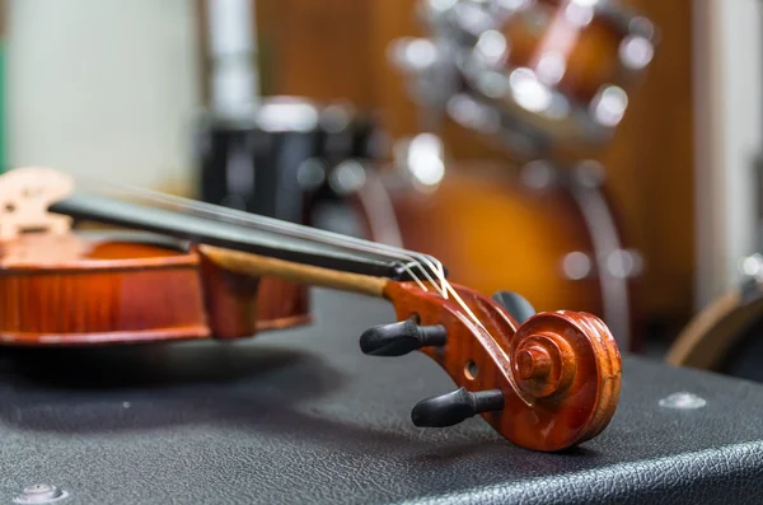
Input: Looking at this photo, what's the depth of the bass drum shell? No need to be exact.
Output: Roughly 2.4 m.
